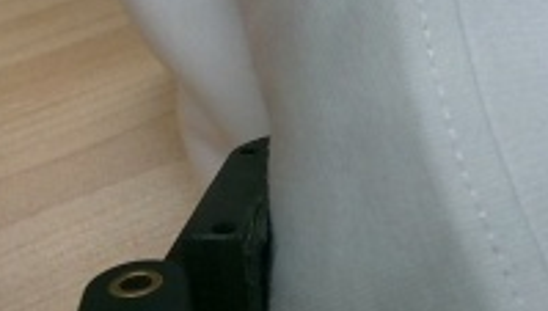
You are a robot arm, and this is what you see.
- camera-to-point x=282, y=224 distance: 8.1 centimeters.
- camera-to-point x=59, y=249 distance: 16.3 centimeters.
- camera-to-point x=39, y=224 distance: 16.6 centimeters.
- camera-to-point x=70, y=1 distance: 19.4 centimeters.
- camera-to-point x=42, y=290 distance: 15.9 centimeters.
